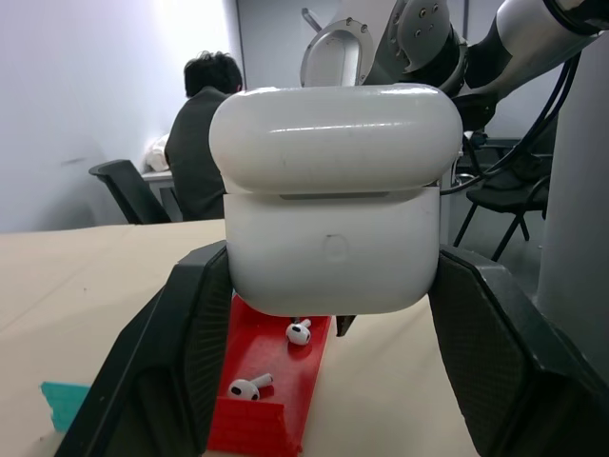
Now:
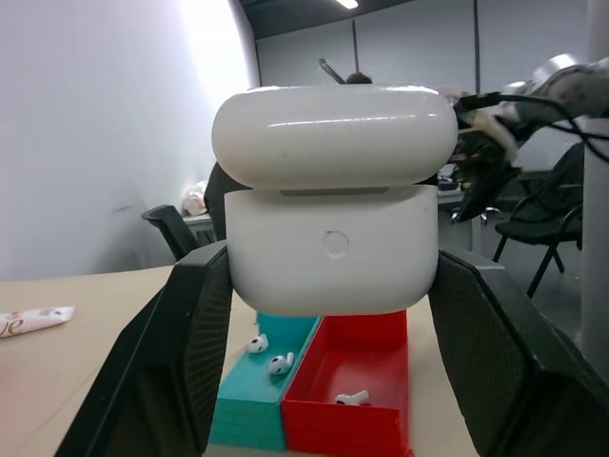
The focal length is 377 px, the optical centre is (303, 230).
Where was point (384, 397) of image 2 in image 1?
[290, 380]
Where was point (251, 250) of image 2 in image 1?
moved
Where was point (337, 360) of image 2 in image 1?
[252, 336]
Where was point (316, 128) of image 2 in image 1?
moved
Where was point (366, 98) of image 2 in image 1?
moved
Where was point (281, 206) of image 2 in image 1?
moved
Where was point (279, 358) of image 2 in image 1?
hidden
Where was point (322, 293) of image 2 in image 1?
moved
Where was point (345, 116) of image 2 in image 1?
moved
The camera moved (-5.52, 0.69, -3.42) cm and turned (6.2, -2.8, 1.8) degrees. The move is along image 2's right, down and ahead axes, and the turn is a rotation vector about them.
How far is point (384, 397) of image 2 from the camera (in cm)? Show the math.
Match in image 1: (290, 380)
Lens distortion: small
Without the rotation = (290, 380) rotated by (-6.2, 2.8, -1.8) degrees = (314, 430)
Disparity in x = 314 - 384 = -70 px
Pixels from centre = 314 - 303 = 11 px
Depth = (focal length * move right - pixels from centre * move ahead) / disparity = (377 * (-5.52) - 11 * (-3.42)) / (-70) = (-2081.04 - (-37.62)) / (-70) = -2043.42 / (-70) = 29.2 cm
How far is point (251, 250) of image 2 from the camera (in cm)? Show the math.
Match in image 1: it moved, so can't triangulate
Depth: about 8.7 cm
